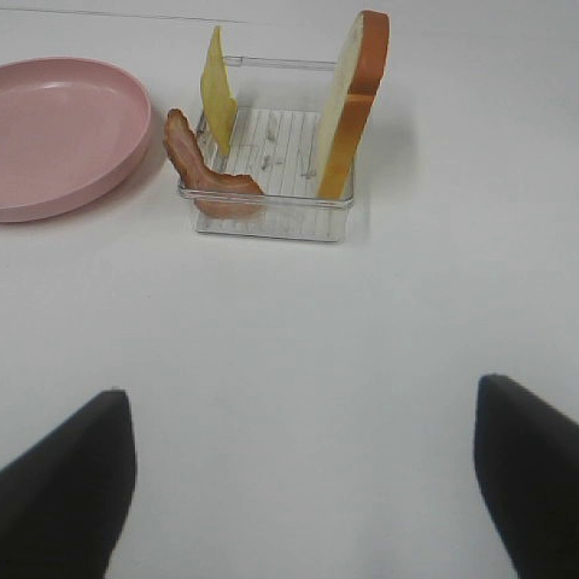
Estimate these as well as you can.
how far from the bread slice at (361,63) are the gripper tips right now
approximately 34.2 centimetres

